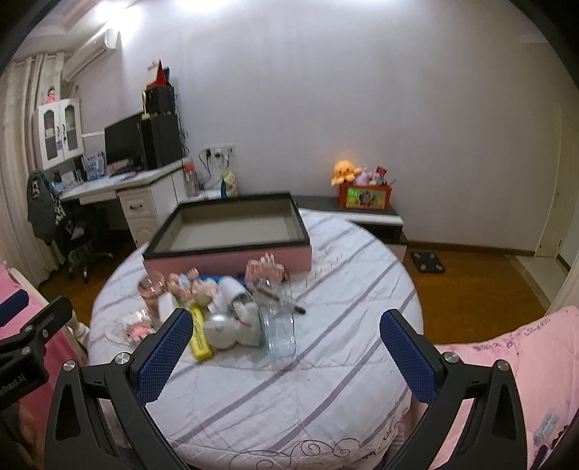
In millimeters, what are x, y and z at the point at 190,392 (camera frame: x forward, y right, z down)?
(184, -99, 153)

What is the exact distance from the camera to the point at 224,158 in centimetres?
147.8

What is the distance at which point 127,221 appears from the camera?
1.213 meters

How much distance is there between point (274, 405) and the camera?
179 millimetres

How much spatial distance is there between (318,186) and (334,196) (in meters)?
0.130

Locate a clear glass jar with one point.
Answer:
[278, 331]

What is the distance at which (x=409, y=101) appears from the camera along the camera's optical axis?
1.096 metres

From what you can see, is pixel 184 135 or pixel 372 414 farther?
pixel 184 135

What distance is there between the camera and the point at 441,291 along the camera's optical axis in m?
1.218

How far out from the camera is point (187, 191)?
1.500m

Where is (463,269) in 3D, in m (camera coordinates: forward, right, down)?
(1.389, 1.454, 0.177)

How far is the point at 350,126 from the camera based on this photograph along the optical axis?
1.275 m

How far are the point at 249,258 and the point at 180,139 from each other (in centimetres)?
147.9

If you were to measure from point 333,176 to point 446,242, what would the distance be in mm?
1182

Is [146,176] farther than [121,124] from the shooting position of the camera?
No

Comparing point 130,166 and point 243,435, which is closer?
point 243,435

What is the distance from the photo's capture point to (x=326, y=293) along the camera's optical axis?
0.314 metres

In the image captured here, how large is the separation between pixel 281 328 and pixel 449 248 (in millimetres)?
1995

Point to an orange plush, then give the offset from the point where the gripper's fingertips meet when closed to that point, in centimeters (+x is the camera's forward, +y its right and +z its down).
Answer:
(345,169), offset (114.7, 36.8, -51.5)
